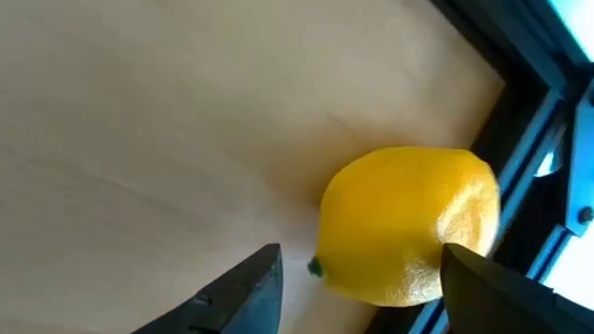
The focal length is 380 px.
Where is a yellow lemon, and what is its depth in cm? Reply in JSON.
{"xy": [410, 226], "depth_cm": 10.6}
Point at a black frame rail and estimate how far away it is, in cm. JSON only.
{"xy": [543, 128], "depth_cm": 15.2}
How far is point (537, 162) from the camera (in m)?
0.156
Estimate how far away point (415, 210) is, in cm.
10.7
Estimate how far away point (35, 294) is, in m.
0.106
